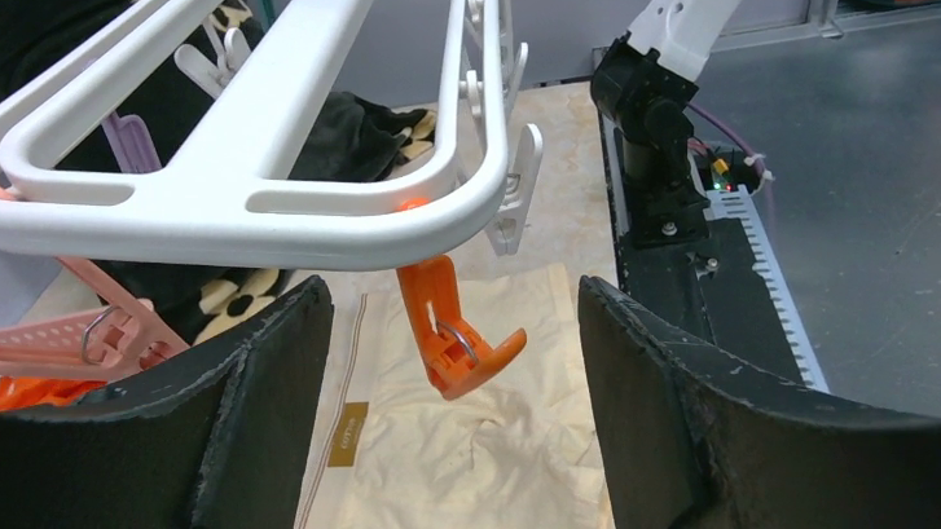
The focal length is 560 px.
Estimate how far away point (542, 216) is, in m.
0.600
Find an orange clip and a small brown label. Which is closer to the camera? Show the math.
Orange clip: pixel (461, 360), depth ≈ 14.2 cm
Small brown label: pixel (354, 413), depth ≈ 47.0 cm
Comparison: 14.2 < 47.0
Closer: orange clip
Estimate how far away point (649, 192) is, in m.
0.564
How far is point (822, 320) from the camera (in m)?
0.435
